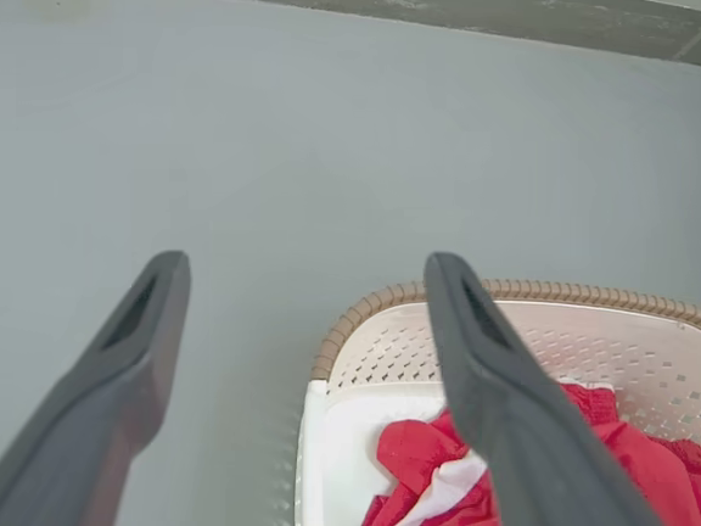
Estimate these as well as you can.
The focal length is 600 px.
- Is it the case that point (347, 384) lies farther from the camera than point (609, 15)?
- Nope
- What's the z-distance of point (656, 17) from the camera, in cm?
- 64.5cm
- Point (358, 339) or point (330, 183), which one's closer?
- Point (358, 339)
- farther from camera: point (595, 83) than point (40, 180)?
- Yep
- How much distance lies between point (609, 15) and point (595, 83), point to point, in cm?
- 7.0cm
- What distance is there between point (40, 180) and point (358, 339), in cm?
- 28.3cm
